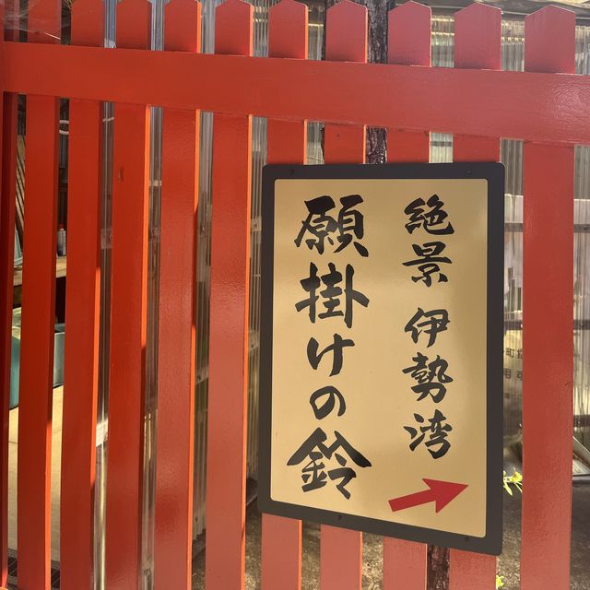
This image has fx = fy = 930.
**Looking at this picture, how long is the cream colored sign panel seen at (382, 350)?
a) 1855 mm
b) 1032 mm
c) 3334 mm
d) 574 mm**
d

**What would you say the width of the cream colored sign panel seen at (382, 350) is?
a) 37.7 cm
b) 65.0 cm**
a

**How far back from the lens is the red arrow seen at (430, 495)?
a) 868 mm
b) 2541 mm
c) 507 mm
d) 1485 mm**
d

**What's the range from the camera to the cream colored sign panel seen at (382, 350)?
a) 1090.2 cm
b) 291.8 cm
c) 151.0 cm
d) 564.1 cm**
c

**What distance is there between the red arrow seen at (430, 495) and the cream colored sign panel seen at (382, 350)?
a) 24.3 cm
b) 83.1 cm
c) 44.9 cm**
a

